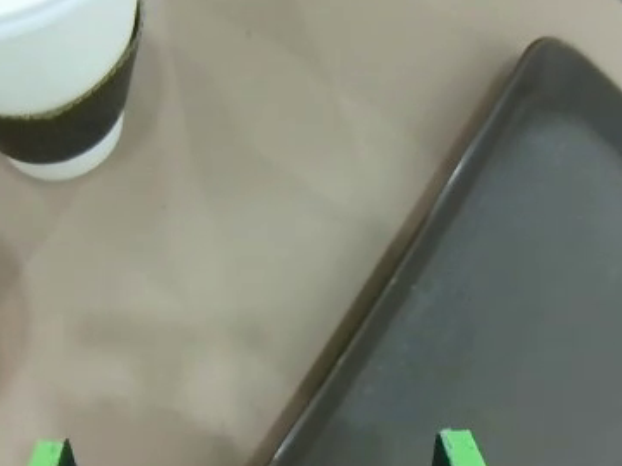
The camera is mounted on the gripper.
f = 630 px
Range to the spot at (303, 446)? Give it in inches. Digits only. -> 10.4
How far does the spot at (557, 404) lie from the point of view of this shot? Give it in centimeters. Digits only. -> 30.2
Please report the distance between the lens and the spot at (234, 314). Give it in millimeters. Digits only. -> 276
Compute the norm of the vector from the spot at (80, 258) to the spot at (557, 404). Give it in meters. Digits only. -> 0.247
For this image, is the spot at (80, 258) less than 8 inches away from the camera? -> No.
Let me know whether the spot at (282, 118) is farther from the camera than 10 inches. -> Yes.
